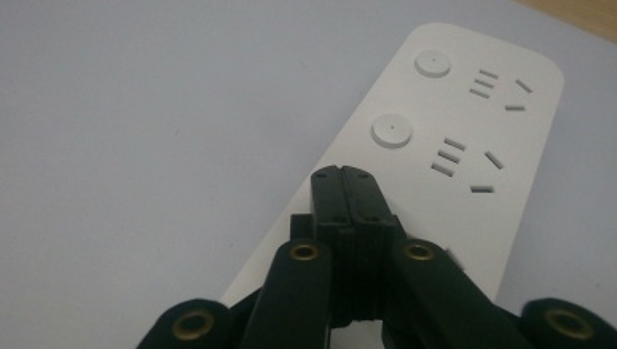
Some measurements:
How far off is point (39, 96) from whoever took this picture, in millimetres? Roughly 185 mm.
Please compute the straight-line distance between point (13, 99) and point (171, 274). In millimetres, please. Roughly 141 mm.
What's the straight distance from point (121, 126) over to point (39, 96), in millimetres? Roughly 56 mm.
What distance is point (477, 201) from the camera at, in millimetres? Roughly 117 mm.
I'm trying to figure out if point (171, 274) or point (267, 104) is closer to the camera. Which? Point (171, 274).
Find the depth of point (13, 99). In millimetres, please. Roughly 183 mm.
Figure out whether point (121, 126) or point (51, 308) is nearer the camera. Point (51, 308).
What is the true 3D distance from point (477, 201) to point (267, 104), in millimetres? Roughly 112 mm.
